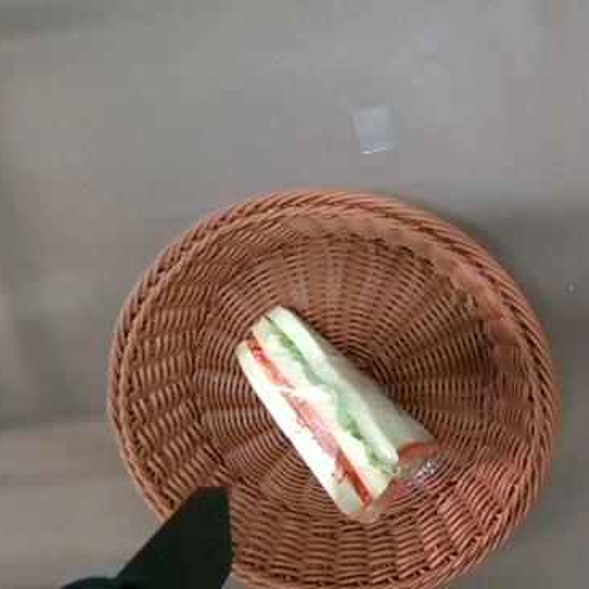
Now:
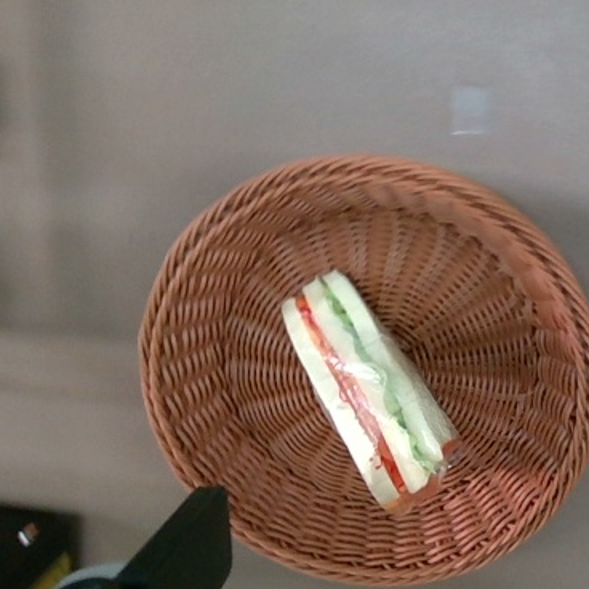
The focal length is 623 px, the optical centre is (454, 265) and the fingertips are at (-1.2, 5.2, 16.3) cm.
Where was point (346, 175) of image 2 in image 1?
[262, 213]
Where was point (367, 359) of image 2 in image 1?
[317, 381]
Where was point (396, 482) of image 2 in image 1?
[360, 492]
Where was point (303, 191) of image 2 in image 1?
[227, 237]
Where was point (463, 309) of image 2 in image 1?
[409, 317]
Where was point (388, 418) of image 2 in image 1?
[343, 432]
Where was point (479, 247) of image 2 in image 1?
[410, 255]
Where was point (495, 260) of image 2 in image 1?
[428, 264]
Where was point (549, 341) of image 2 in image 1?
[496, 330]
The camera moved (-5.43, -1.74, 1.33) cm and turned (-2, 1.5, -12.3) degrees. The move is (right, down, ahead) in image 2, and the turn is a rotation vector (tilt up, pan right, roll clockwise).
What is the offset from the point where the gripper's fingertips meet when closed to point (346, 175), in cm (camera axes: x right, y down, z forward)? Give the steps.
In image 1: (262, 213)
Lens distortion: small
With the camera's turn undone = (262, 213) rotated by (2, -1.5, 12.3) degrees = (261, 149)
Shift in x = 261 − 346 = -85 px
Pixels from centre = 261 − 454 = -193 px
Depth = (focal length × move right − pixels from centre × move ahead) / shift = (623 × (-5.43) − (-193) × 1.33) / (-85) = (-3382.89 − (-256.69)) / (-85) = -3126.2 / (-85) = 36.8 cm
Right of the camera = (x − centre x) × depth / focal length = (346 − 454) × 36.8 / 623 = -6.4 cm
Down from the camera = (y − centre y) × depth / focal length = (175 − 265) × 36.8 / 623 = -5.3 cm
From the fingertips = (right, down, depth) − fingertips = (-6.4, -5.3, 36.8) − (-1.2, 5.2, 16.3) = (-5.2, -10.5, 20.5) cm
Is that point where the fingertips would close? no
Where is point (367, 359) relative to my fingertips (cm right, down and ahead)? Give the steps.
In image 1: (317, 381)
Lens distortion: small
With the camera's turn undone = (317, 381) rotated by (2, -1.5, 12.3) degrees = (281, 326)
Shift in x = 281 − 367 = -86 px
Pixels from centre = 281 − 454 = -173 px
Depth = (focal length × move right − pixels from centre × move ahead) / shift = (623 × (-5.43) − (-173) × 1.33) / (-86) = (-3382.89 − (-230.09)) / (-86) = -3152.8 / (-86) = 36.7 cm
Right of the camera = (x − centre x) × depth / focal length = (367 − 454) × 36.7 / 623 = -5.1 cm
Down from the camera = (y − centre y) × depth / focal length = (359 − 265) × 36.7 / 623 = 5.5 cm
From the fingertips = (right, down, depth) − fingertips = (-5.1, 5.5, 36.7) − (-1.2, 5.2, 16.3) = (-3.9, 0.3, 20.4) cm
Is that point where the fingertips would close? no
